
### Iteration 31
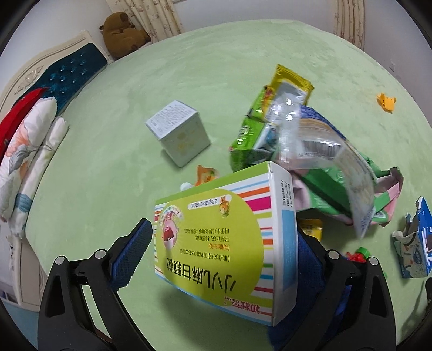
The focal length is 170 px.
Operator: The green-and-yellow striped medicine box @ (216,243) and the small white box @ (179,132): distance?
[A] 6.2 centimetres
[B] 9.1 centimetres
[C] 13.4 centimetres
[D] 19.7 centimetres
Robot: [C]
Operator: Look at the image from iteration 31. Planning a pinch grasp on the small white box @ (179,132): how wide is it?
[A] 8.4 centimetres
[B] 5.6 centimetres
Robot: [B]

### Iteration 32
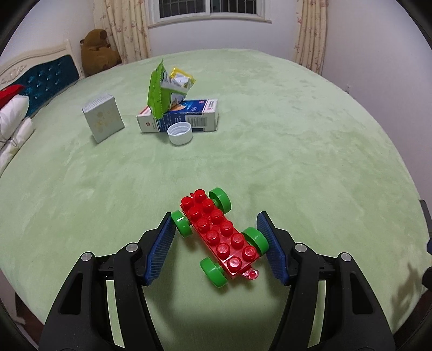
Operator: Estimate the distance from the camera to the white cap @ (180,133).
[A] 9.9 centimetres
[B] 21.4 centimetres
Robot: [B]
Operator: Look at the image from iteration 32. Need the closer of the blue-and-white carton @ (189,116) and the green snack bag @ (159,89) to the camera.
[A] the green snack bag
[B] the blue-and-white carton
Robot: [A]
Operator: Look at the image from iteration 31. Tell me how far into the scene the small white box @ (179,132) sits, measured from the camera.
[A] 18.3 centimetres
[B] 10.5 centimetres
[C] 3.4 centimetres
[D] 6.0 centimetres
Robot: [A]
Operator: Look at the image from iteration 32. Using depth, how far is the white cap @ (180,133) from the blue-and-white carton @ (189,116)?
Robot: 2.6 centimetres
